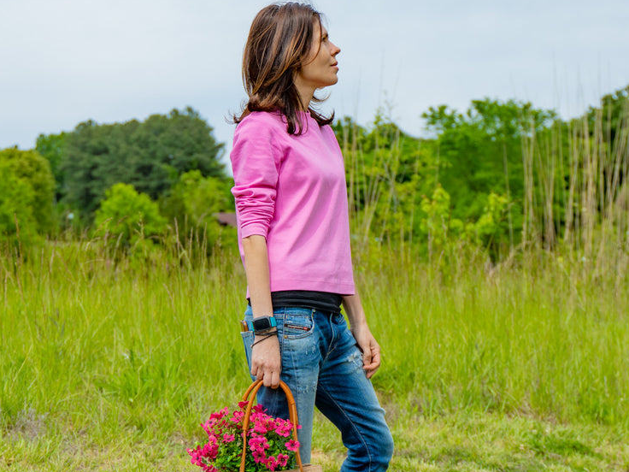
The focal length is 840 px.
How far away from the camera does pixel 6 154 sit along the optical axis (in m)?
42.6

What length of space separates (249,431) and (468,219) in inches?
548

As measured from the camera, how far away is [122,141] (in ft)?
145

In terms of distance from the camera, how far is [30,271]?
5.73 metres

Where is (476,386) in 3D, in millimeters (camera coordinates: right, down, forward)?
(987, 914, 5112)

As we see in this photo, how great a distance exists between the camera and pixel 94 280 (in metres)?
5.77

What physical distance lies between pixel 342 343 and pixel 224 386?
8.18 ft

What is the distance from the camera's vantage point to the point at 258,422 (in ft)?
6.90

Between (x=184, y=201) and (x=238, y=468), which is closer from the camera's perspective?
(x=238, y=468)

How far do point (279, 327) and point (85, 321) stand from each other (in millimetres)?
3219

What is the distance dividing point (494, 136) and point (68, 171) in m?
34.4

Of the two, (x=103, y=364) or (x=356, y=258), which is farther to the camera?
(x=356, y=258)

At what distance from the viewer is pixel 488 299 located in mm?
6086

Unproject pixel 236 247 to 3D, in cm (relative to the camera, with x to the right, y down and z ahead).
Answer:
(-69, 10, 745)

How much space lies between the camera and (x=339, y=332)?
2293 mm

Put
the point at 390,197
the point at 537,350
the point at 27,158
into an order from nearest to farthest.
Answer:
the point at 537,350 < the point at 390,197 < the point at 27,158

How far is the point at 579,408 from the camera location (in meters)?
5.10

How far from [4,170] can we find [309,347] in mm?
29617

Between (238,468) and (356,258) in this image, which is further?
(356,258)

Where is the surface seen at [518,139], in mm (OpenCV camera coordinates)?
(4163, -1959, 17244)

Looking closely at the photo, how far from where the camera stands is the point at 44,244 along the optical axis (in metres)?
6.28

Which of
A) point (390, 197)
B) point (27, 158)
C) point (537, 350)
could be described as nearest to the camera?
point (537, 350)

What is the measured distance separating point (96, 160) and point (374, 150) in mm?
39812
